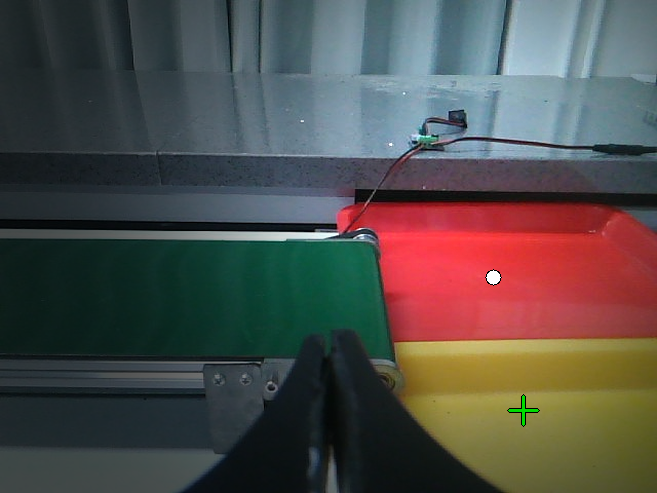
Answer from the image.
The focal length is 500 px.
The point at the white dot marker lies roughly 16.6 inches from the fingertips.
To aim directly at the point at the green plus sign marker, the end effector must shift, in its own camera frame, down.
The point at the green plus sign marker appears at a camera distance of 13.6 inches.
